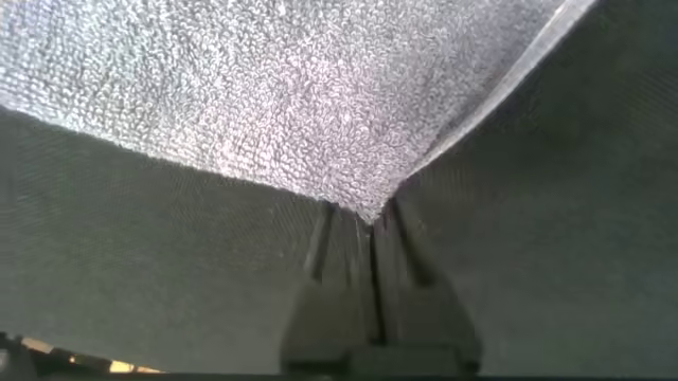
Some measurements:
Prompt: What's the 3D distance point (655, 364) to point (160, 259)?
A. 56 centimetres
B. 27 centimetres
Response: B.

Prompt: Estimate the distance that separates point (616, 192) and point (79, 74).
A. 9 centimetres
B. 19 centimetres
C. 4 centimetres
Response: B.

Prompt: Point (79, 74) or point (655, 364), farther from camera?
A. point (79, 74)
B. point (655, 364)
Response: B.

Prompt: Let me know the depth of point (70, 50).
A. 10 centimetres
B. 16 centimetres
Response: A.

Prompt: Depth of point (160, 259) from the viewer?
A. 41 centimetres
B. 15 centimetres
C. 10 centimetres
D. 25 centimetres
Response: B.

Prompt: Estimate how far from the lens point (616, 192) is.
A. 13 centimetres
B. 6 centimetres
Response: A.

Prompt: Say the depth of point (176, 52).
A. 10 centimetres
B. 7 centimetres
Response: A.

